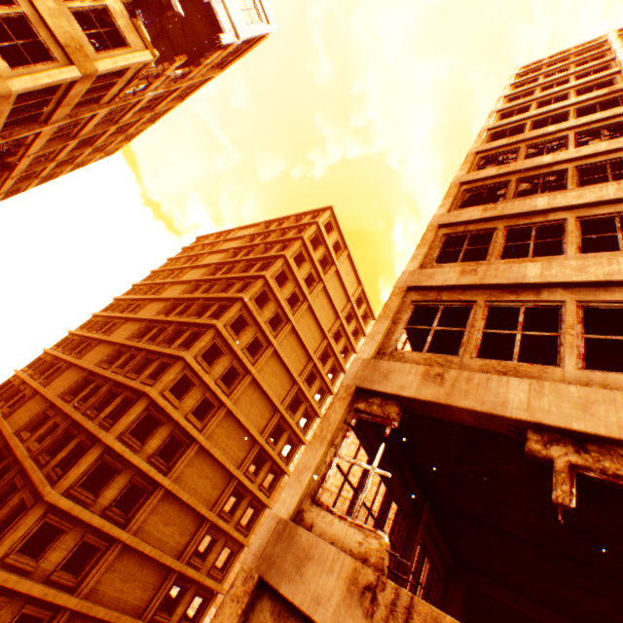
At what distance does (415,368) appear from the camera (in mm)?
5422

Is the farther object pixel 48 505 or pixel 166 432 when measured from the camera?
pixel 166 432

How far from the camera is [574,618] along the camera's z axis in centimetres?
872

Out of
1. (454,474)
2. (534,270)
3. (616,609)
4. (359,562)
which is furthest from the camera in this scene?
(616,609)

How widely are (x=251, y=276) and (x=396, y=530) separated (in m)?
21.4

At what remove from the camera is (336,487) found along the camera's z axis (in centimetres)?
5991

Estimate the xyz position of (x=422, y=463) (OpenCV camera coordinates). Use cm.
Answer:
(251, 343, 700)

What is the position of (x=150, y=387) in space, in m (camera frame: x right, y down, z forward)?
(-9.58, 4.54, 18.52)

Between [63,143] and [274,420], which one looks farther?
[274,420]

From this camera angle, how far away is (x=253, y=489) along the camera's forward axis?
24750mm

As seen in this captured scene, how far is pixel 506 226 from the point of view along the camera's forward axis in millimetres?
7902

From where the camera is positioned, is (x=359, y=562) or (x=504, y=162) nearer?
(x=359, y=562)

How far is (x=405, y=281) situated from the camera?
756 centimetres

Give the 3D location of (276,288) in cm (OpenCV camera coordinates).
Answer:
(-296, -196, 2666)

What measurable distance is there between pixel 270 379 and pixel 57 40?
22.4 meters

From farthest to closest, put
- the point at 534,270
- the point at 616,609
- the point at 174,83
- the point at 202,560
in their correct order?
the point at 202,560 → the point at 174,83 → the point at 616,609 → the point at 534,270

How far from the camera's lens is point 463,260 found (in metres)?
9.78

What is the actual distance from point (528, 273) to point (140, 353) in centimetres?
2485

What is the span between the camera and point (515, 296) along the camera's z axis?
594 centimetres

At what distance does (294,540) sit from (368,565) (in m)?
0.97

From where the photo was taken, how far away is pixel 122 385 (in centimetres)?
2100

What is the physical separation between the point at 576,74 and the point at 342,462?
6434cm

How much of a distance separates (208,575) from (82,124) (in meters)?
30.1
